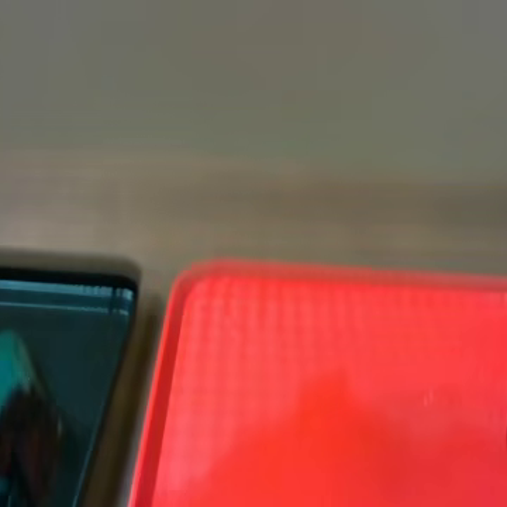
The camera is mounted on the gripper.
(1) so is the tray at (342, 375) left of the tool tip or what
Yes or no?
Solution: no
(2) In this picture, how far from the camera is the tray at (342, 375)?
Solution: 15.6 inches
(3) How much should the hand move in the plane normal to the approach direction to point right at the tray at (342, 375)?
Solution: right by 2.0 inches; down by 7.7 inches
